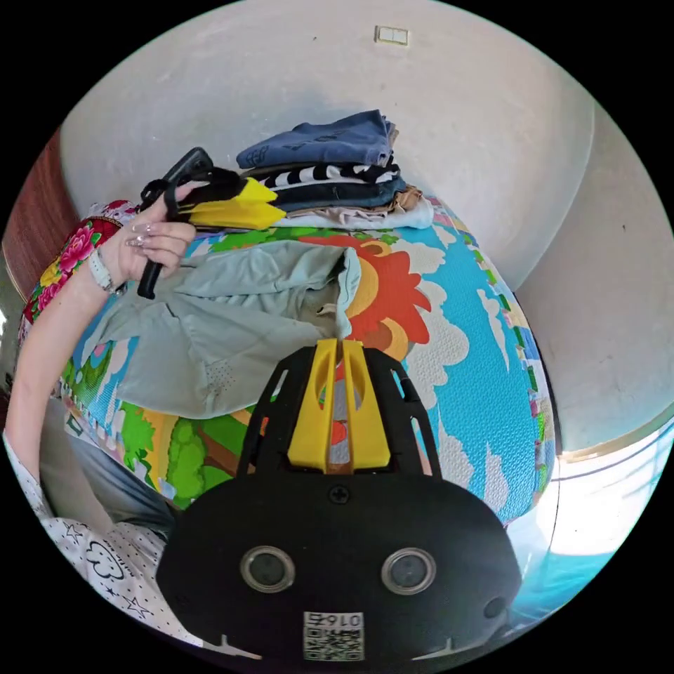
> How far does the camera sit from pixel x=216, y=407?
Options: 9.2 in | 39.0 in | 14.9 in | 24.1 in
9.2 in
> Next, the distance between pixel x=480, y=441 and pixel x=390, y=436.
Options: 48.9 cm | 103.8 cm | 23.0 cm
23.0 cm
